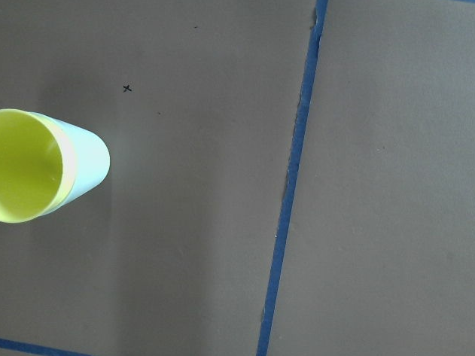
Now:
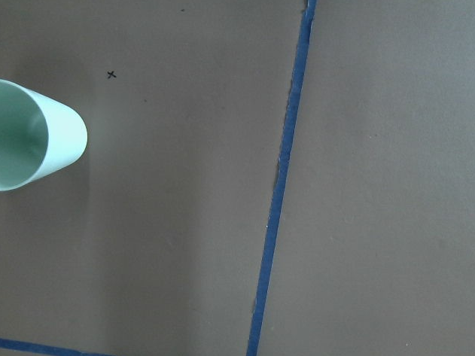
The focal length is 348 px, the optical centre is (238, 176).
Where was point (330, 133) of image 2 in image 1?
[338, 145]
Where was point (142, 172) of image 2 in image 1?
[155, 182]
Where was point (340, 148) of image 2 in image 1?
[348, 160]
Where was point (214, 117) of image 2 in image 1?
[225, 129]
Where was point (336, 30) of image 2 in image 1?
[343, 46]
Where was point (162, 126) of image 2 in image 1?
[175, 138]
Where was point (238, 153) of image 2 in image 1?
[248, 165]
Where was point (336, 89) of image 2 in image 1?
[344, 102]
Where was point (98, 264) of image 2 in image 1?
[112, 271]
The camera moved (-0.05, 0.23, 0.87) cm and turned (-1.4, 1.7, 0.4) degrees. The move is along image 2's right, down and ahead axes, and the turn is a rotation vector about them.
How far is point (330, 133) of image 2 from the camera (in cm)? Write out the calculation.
In image 1: (338, 145)
Lens distortion: small
Without the rotation = (338, 145) rotated by (1.4, -1.7, -0.4) degrees = (327, 136)
Shift in x = 327 - 330 = -3 px, too small to triangulate
Depth by eye ≈ 31.4 cm
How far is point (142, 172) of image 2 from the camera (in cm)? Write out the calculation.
In image 1: (155, 182)
Lens distortion: small
Without the rotation = (155, 182) rotated by (1.4, -1.7, -0.4) degrees = (144, 174)
Shift in x = 144 - 142 = 2 px, too small to triangulate
Depth by eye ≈ 31.9 cm
